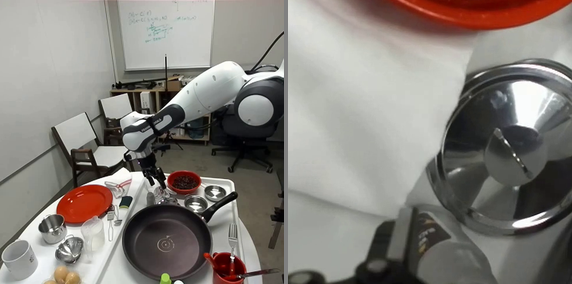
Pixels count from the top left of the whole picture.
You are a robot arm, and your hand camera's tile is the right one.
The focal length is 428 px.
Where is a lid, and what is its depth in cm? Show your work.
Position in the image: (539, 177)
Opposite edges: (483, 234), (560, 63)
Size in pixels = √((560 - 483)² + (234 - 63)²) = 188 px
Real size ≈ 11.2 cm
Distance = focal length · real size / size in pixels = 428 · 11.2 / 188 = 25.5 cm
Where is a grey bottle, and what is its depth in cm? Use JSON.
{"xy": [452, 255], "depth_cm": 18.8}
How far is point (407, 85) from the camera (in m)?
0.176
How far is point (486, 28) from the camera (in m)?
0.183
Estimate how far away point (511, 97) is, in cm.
23.7
